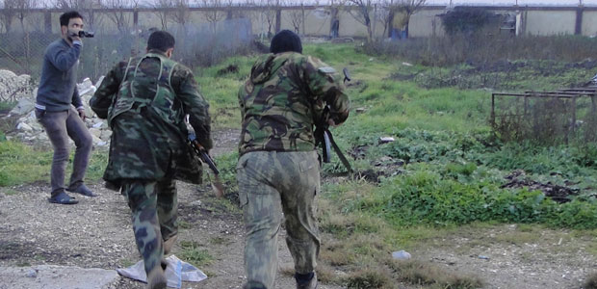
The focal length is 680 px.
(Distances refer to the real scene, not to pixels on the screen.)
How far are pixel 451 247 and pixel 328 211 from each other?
1.33 meters

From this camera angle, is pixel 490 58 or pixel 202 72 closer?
pixel 202 72

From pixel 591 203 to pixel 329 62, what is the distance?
19.3m

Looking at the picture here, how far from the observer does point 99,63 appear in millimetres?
15492

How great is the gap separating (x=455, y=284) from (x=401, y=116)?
8.05 meters

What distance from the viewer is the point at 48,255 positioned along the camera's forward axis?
5.11 meters

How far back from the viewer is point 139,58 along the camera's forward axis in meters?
4.33

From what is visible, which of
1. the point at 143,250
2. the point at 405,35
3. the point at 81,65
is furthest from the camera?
the point at 405,35

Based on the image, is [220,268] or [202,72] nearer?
[220,268]

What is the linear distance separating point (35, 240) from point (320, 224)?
2.49 metres

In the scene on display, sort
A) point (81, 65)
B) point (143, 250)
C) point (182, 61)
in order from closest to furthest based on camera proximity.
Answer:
point (143, 250)
point (81, 65)
point (182, 61)

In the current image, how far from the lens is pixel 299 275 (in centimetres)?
433

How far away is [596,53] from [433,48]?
5.85m

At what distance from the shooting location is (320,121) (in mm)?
4301

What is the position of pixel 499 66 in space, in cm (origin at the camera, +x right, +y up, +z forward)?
(652, 252, 2198)

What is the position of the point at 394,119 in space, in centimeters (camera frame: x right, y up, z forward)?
(166, 42, 1170)

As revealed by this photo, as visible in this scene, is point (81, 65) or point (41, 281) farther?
point (81, 65)

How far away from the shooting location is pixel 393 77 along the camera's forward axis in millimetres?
20562

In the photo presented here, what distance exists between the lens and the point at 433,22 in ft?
111

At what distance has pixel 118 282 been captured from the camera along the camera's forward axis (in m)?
4.58

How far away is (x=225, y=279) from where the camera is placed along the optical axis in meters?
4.96

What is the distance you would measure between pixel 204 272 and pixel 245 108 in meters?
1.54

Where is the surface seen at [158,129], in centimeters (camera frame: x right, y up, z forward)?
(-87, 9, 420)
